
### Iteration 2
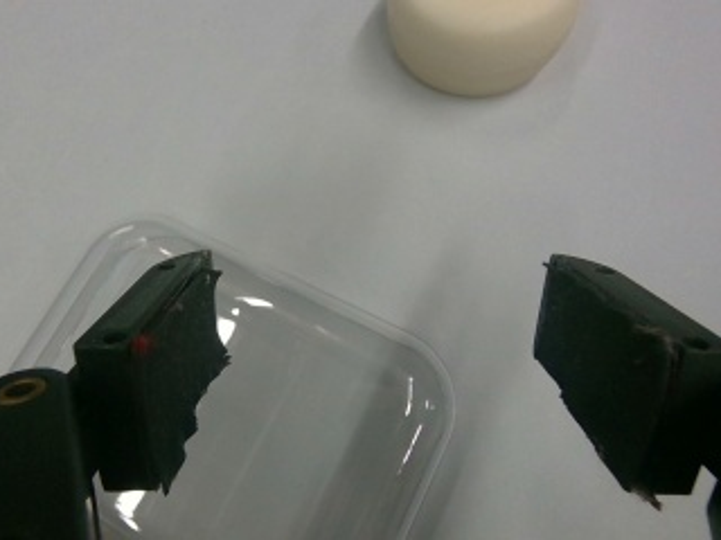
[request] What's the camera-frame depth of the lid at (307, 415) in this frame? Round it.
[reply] Estimated at 16 cm.
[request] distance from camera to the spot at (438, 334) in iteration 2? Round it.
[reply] 17 cm.
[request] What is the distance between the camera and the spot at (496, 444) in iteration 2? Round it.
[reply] Looks like 15 cm.

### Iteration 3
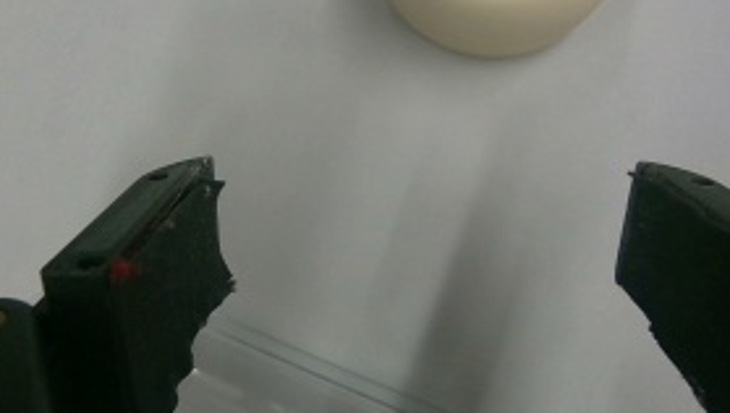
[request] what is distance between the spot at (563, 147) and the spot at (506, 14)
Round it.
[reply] ~4 cm
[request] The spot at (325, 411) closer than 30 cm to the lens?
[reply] Yes.
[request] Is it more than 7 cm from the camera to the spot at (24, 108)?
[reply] Yes.
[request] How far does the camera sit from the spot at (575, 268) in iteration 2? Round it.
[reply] I'd estimate 9 cm.

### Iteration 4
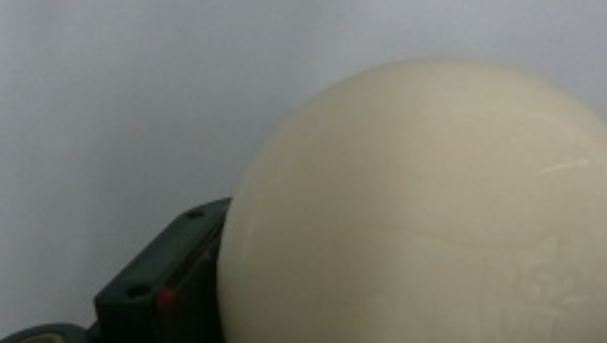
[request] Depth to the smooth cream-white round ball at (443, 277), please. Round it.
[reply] Estimated at 6 cm.
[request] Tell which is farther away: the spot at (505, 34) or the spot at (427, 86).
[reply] the spot at (505, 34)
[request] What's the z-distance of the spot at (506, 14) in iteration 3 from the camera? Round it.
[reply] It's about 13 cm away.
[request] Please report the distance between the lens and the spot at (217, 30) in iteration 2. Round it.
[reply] It's roughly 21 cm from the lens.
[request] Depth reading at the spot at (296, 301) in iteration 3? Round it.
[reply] I'd estimate 16 cm.
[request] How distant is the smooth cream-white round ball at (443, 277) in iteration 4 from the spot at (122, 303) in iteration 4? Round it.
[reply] About 4 cm, straight-line.
